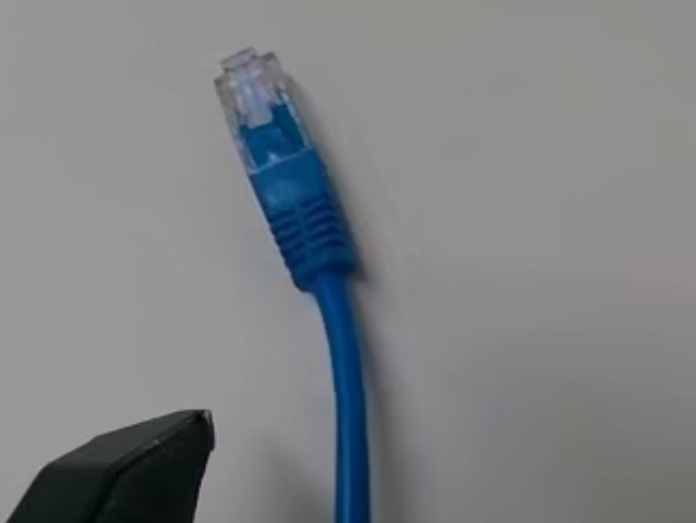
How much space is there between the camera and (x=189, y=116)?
0.147 meters

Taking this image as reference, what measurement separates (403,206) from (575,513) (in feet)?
0.182

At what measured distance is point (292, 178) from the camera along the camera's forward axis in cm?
13.2

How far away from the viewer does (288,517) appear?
4.49 inches

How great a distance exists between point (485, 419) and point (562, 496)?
0.051 feet

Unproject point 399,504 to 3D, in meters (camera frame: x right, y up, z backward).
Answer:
(0.007, -0.034, -0.115)

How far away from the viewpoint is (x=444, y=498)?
0.116 meters

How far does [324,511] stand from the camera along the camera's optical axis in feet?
0.376

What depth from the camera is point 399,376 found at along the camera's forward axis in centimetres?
12.6

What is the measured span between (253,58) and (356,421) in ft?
0.219

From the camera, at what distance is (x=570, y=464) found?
11.6cm

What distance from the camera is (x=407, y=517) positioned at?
0.114 m

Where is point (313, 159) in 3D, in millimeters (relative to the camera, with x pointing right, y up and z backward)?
(-5, 15, -134)

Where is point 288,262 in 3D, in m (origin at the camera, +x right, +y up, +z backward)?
(-0.009, 0.000, -0.130)

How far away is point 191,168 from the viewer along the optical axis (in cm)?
14.3
